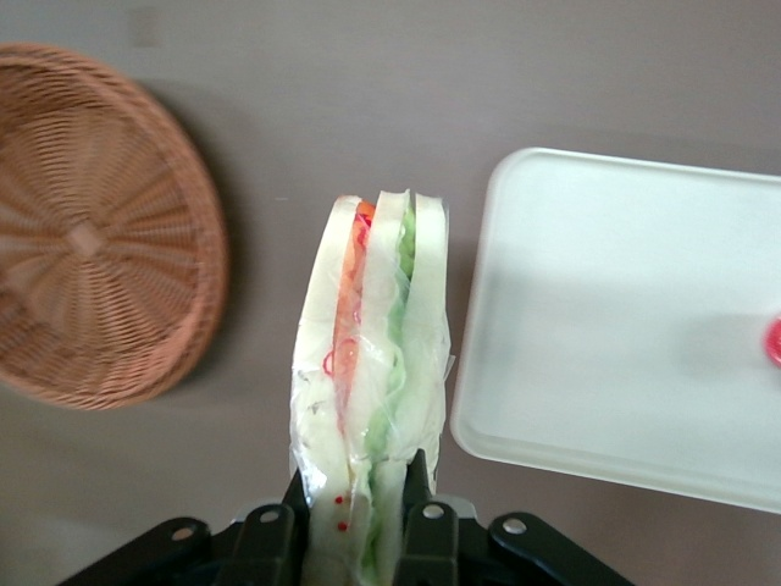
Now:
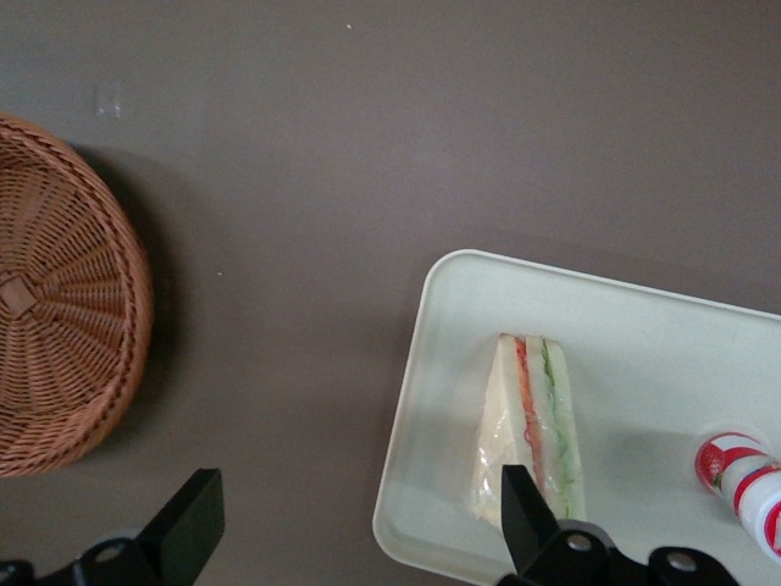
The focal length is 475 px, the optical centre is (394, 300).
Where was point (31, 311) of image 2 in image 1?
[100, 254]
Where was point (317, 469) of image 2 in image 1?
hidden
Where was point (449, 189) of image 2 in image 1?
[510, 88]
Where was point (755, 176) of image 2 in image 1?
out of view
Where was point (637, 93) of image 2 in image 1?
out of view
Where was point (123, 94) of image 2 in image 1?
[163, 19]
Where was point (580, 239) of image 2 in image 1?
[647, 128]
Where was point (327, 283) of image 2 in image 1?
hidden
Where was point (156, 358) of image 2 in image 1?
[227, 288]
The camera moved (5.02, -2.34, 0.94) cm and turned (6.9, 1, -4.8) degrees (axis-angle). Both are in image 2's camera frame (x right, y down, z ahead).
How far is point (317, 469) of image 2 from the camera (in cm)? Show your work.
Match in image 1: hidden, so can't triangulate
Depth by eye ≈ 40.5 cm
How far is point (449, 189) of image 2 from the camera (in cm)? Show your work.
Match in image 1: (510, 88)
Lens distortion: small
With the camera's turn undone = (510, 88) rotated by (-6.9, -1, 4.8) degrees = (511, 163)
Disparity in x = 511 - 449 = 62 px
Pixels from centre = 511 - 394 = 117 px
Depth = (focal length · move right - pixels from centre · move ahead) / disparity = (475 · 5.02 - 117 · 0.94) / 62 = (2384.5 - 109.98) / 62 = 2274.52 / 62 = 36.7 cm
